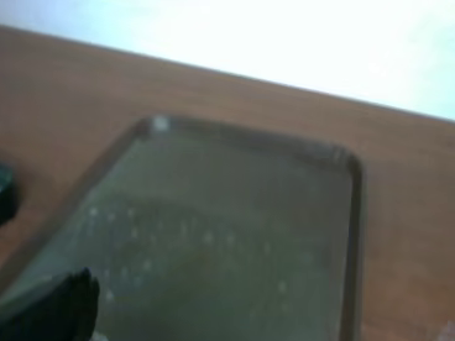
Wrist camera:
Estimate the distance between the fingertips and the tray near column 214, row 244. (Unit: inches)
12.1 inches.

